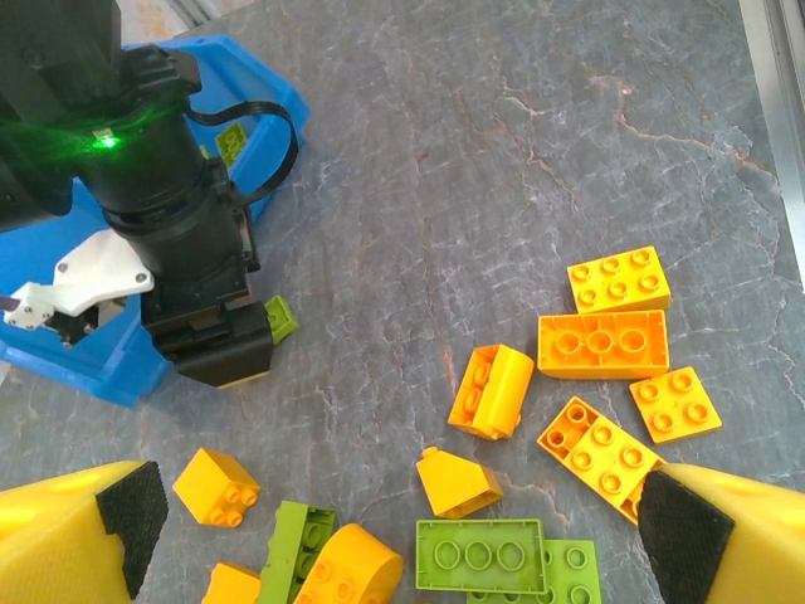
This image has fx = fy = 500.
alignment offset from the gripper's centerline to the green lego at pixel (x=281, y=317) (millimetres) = 95 left, 107 down
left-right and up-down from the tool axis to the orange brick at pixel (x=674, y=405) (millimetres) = 135 right, 80 down
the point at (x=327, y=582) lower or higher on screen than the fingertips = lower
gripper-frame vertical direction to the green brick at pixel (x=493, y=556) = down
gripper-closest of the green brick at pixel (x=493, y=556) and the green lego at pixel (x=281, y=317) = green brick
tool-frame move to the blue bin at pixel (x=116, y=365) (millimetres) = 216 left, 131 down, 240 forward
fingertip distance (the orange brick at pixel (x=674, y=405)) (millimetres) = 204
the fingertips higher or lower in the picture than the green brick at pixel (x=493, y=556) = higher
